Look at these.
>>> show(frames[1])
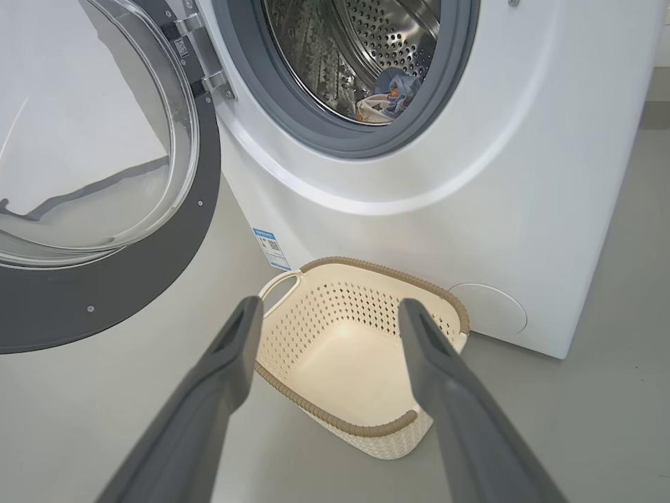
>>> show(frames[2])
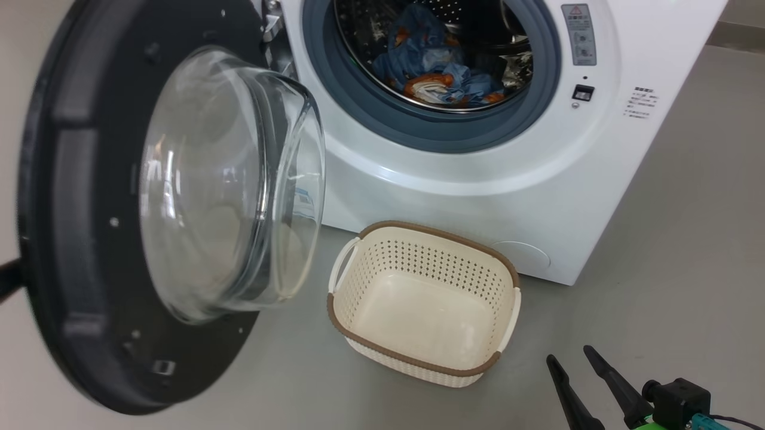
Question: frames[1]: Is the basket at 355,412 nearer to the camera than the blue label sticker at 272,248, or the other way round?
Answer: basket

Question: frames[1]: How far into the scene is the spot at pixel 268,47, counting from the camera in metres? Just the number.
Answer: 0.463

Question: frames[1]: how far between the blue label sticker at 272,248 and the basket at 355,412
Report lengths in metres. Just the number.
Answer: 0.360

